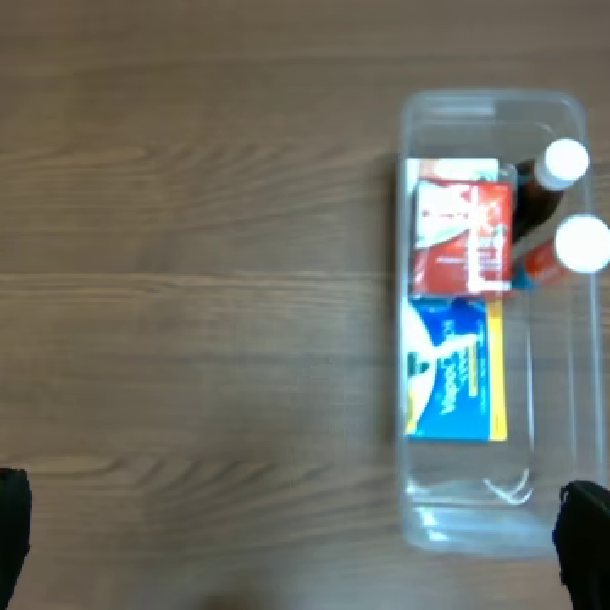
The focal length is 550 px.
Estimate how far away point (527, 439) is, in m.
0.454
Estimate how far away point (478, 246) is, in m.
0.407
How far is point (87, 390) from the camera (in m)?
0.480
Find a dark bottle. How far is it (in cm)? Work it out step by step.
Position in the image: (551, 171)
Edges: (514, 215), (573, 141)
Size in the image = sqrt((573 - 514)^2 + (215 - 141)^2) = 95 px
Real size ≈ 6.9 cm
Depth = focal length * real size / size in the image = 550 * 6.9 / 95 = 39.9 cm
